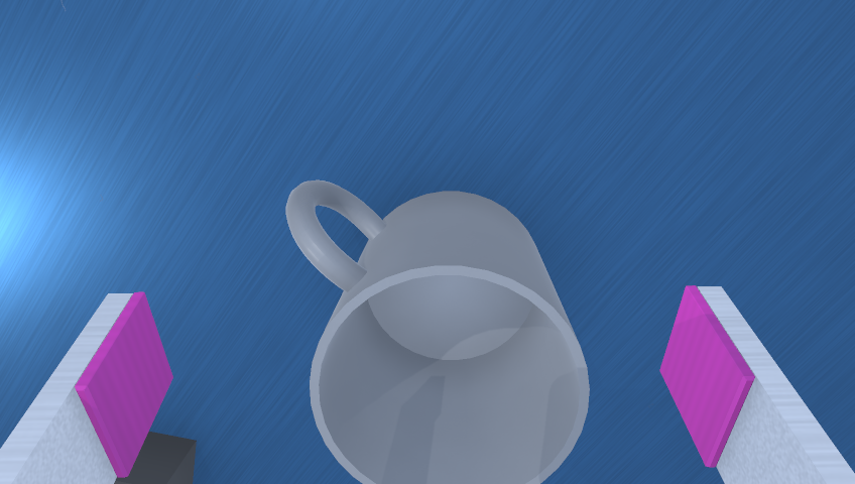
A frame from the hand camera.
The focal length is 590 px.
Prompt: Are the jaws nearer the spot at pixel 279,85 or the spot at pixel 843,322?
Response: The spot at pixel 279,85 sits closer.

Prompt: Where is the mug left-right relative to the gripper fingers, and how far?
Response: It comes to 11 millimetres right.

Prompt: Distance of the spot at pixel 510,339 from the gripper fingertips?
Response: 193 millimetres away.

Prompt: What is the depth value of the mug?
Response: It's 290 millimetres away.

